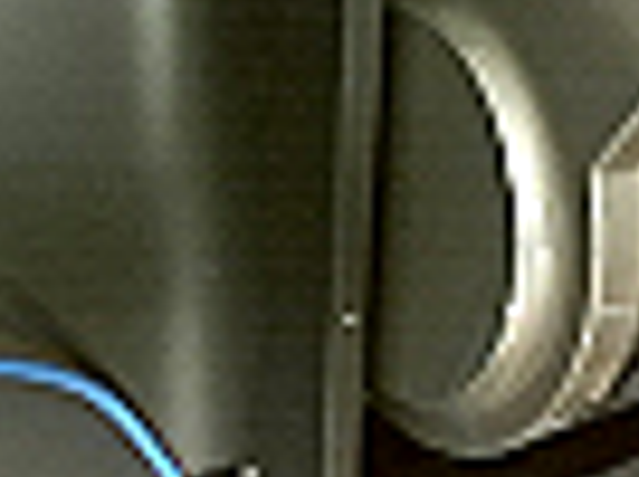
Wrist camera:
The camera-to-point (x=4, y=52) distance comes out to 19.2 centimetres.
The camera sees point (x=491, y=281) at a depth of 18.2 centimetres.
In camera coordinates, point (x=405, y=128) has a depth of 19.9 centimetres.
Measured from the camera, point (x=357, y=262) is 20.8 centimetres away.
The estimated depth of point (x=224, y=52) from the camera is 20.6 centimetres.
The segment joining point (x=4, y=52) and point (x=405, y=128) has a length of 9.2 centimetres.
